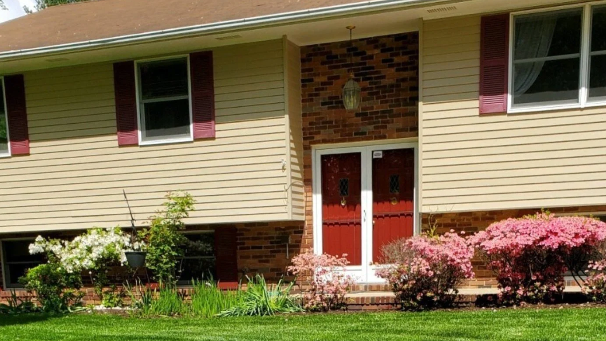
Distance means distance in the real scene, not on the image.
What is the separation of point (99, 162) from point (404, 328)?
5.36 m

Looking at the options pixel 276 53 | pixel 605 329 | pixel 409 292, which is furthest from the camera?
pixel 276 53

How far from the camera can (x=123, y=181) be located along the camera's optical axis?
7363 mm

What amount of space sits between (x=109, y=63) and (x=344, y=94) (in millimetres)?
3736

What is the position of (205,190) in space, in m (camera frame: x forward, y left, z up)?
(7.08, 1.48, -0.31)

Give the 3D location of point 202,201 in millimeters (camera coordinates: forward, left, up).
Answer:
(7087, 1517, -475)

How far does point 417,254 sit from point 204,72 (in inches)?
160

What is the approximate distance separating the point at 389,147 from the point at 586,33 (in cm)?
293

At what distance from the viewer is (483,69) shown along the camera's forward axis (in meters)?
6.13

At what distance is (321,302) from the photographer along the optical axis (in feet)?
20.4

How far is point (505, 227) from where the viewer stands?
5.70m

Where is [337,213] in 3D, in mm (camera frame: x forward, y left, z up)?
(7339, -548, -673)

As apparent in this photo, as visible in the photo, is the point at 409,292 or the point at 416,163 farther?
the point at 416,163

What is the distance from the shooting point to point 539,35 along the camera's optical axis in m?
5.99

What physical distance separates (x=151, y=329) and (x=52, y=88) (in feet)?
14.7

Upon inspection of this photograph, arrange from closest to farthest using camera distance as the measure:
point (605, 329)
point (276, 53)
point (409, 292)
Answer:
point (605, 329), point (409, 292), point (276, 53)

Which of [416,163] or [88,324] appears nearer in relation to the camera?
[88,324]

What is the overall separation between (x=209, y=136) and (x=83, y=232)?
3.04 meters

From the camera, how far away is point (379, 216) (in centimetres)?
718

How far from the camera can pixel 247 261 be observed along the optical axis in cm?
752

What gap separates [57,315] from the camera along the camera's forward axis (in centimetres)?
678

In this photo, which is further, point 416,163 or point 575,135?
point 416,163

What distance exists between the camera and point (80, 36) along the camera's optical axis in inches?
290
